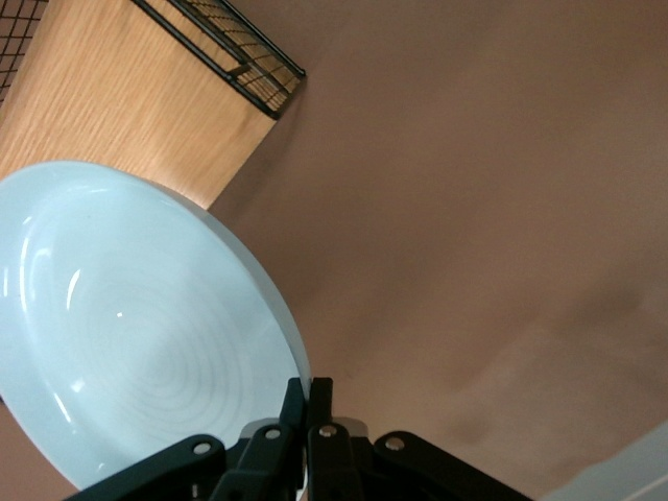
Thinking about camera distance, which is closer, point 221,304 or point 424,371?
point 221,304

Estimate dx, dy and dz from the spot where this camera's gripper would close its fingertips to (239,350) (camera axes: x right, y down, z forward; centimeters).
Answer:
(-3.1, -1.8, 0.9)

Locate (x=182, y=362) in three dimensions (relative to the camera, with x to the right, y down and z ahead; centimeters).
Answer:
(-7.4, 5.3, 19.2)

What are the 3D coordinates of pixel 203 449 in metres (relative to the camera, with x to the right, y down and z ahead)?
(-0.036, 0.053, 0.108)

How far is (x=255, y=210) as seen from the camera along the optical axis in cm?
49.3

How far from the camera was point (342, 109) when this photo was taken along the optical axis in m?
0.436

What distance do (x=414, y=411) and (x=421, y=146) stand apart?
443mm

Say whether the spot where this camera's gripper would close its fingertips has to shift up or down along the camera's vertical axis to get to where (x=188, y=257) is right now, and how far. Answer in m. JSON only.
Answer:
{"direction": "up", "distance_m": 0.058}

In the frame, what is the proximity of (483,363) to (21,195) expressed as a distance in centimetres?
60.9

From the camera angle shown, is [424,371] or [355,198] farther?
[424,371]

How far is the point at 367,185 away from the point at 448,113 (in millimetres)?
118

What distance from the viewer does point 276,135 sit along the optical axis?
0.449 m

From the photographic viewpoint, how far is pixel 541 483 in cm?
77.2

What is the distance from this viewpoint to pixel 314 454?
10.5 cm

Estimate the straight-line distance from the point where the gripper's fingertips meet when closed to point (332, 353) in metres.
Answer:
0.453

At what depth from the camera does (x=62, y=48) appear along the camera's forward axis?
10.32 inches

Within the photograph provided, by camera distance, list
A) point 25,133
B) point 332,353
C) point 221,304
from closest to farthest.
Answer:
point 221,304 → point 25,133 → point 332,353

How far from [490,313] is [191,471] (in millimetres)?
535

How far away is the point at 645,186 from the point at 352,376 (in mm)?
466

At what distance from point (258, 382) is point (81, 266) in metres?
0.100

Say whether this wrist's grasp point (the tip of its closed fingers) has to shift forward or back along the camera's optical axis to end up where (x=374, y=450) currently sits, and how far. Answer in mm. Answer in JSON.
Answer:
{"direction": "back", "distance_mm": 53}

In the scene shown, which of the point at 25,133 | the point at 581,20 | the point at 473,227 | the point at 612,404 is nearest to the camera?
the point at 25,133

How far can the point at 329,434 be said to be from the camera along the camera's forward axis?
4.53 inches

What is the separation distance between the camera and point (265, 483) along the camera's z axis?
8.9 centimetres

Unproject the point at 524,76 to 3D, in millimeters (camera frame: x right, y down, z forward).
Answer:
(197, -184, 420)

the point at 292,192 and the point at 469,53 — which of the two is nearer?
the point at 469,53

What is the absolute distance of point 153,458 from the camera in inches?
4.12
